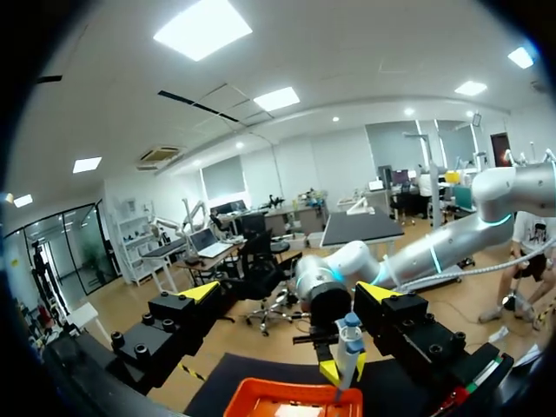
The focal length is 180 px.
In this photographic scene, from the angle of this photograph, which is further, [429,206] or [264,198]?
[264,198]

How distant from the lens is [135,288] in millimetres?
2744

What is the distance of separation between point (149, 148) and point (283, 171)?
3428 mm

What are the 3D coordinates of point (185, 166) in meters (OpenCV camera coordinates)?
(-2.890, -1.461, 4.584)

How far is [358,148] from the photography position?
431.9 centimetres

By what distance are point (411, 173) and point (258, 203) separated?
443.6cm

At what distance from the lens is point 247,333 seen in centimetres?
154.7

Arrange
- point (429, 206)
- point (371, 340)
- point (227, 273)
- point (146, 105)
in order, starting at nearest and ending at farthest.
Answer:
point (371, 340), point (146, 105), point (227, 273), point (429, 206)

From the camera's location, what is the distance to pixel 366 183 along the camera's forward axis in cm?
445.5

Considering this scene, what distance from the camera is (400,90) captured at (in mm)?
2176

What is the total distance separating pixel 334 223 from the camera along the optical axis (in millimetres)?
2018

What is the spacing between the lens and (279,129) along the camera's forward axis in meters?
3.77

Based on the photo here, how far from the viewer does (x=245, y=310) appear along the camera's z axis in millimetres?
1937

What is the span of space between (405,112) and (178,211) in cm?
658.0

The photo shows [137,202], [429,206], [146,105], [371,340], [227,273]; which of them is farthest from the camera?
[137,202]

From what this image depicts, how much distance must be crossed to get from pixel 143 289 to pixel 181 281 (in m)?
0.95

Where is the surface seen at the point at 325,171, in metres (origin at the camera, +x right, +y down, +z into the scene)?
(1.019, -1.194, 4.650)

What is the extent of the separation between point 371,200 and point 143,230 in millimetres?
5779

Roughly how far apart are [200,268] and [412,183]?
4.78 m

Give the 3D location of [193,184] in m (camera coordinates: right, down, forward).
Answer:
(-3.133, -1.101, 5.593)

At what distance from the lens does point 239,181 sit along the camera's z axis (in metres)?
5.46

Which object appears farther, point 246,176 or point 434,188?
point 246,176

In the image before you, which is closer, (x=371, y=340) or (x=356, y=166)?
(x=371, y=340)
